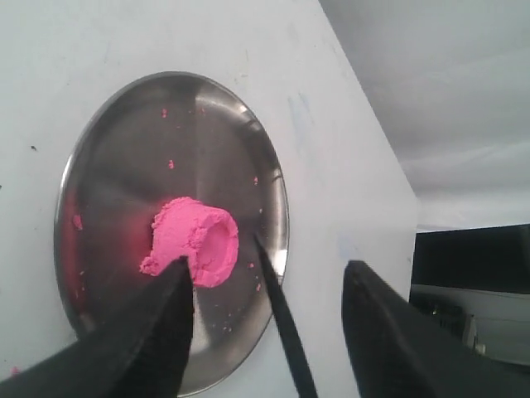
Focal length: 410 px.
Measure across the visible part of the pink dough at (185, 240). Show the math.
Physical size ≈ 7.3 cm
Endpoints: (153, 231), (237, 255)
Size in pixels = sqrt((237 - 153)^2 + (255 - 231)^2) = 87 px
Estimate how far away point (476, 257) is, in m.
2.531
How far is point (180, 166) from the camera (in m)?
0.351
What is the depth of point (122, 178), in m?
0.300
